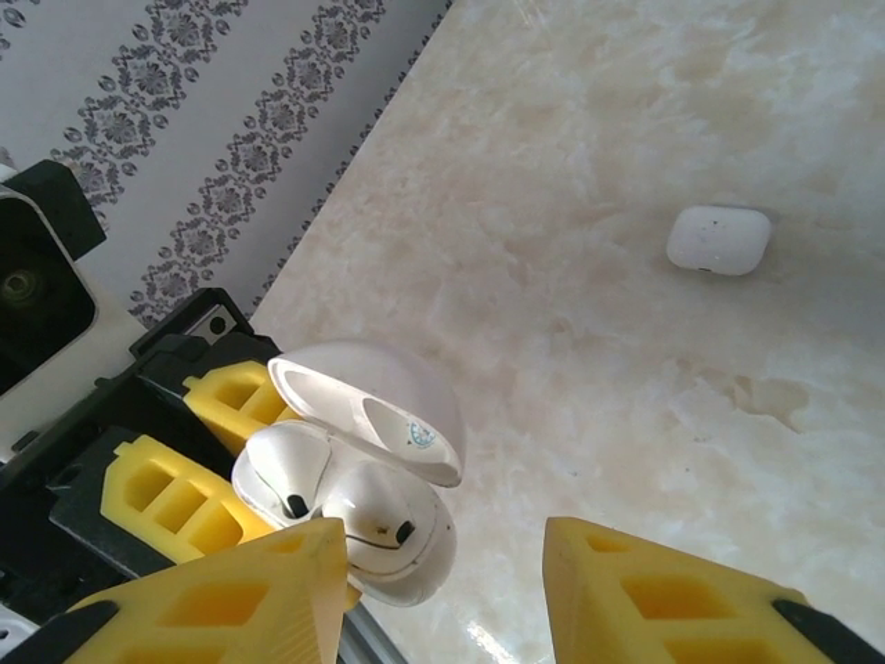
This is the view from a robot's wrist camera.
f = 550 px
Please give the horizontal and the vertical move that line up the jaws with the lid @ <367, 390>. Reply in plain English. Getting the TCP in line with the lid @ <367, 390> takes 1 centimeter to the left and 2 centimeters up.
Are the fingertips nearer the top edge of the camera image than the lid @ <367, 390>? No.
